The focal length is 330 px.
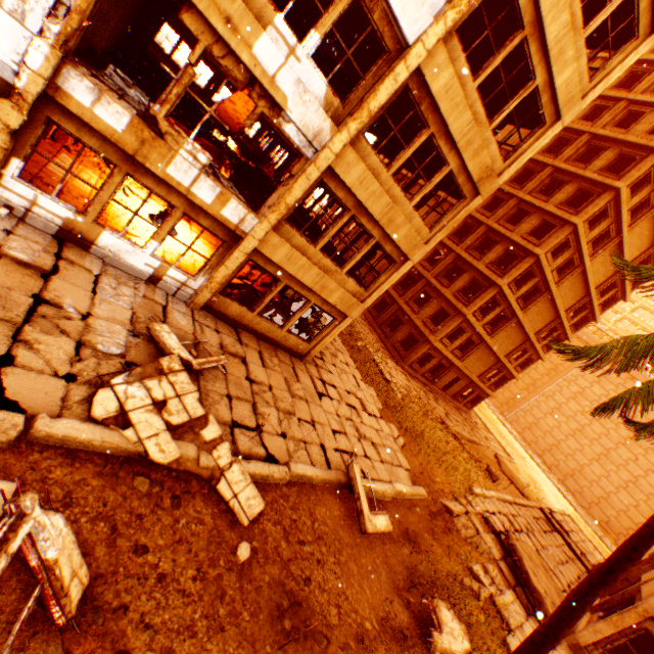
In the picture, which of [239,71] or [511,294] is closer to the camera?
[239,71]

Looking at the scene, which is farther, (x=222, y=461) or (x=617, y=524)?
(x=617, y=524)

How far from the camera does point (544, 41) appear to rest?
27.7ft

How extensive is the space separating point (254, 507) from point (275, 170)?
22724mm

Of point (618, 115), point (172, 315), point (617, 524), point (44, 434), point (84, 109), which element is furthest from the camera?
point (617, 524)

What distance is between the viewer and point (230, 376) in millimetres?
8797

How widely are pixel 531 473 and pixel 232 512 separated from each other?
41.0 m

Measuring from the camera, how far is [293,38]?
6.85 metres

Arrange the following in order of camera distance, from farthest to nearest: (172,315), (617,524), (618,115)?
(617,524) > (618,115) > (172,315)

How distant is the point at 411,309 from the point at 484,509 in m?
16.4

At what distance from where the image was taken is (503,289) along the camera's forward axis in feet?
77.3

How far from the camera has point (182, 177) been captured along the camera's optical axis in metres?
7.62

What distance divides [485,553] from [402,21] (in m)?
16.1

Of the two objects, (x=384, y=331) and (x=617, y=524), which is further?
(x=617, y=524)

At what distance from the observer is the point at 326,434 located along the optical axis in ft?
34.4

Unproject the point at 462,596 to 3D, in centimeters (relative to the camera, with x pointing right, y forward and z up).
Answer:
(369, 891, -734)

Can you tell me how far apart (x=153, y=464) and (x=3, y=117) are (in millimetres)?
6814

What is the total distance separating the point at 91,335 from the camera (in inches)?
249

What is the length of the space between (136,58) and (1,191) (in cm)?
1025

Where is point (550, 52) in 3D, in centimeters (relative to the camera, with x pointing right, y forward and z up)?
(588, 862, 723)

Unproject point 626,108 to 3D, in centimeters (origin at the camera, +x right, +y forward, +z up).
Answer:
(2114, 2305, 1538)

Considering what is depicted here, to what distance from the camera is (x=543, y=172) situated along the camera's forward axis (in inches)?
987

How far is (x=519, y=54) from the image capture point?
979 centimetres
